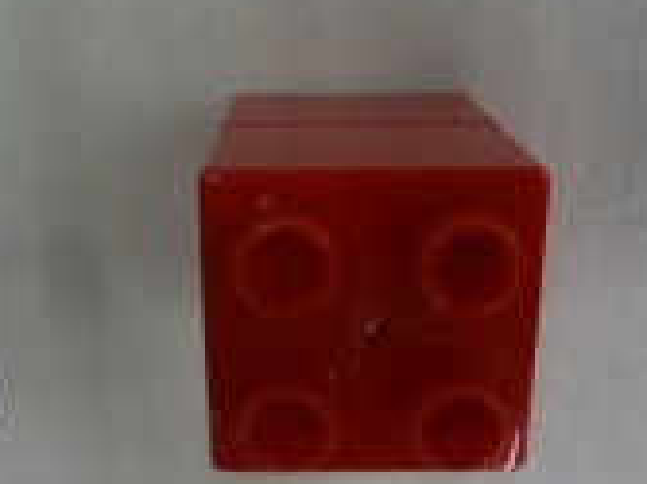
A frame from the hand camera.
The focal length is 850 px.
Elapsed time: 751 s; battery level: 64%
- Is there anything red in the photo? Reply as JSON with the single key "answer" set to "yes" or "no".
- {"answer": "yes"}
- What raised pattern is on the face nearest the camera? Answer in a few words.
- Two-by-two grid of round studs
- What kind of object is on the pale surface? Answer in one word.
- Brick
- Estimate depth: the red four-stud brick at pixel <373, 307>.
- 80 mm or so.
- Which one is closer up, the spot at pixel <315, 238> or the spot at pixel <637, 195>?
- the spot at pixel <315, 238>
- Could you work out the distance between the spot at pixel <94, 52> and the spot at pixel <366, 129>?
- 41 mm or so.
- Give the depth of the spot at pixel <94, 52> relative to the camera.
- That's 110 mm.
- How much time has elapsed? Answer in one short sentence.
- The elapsed time is 751 s.
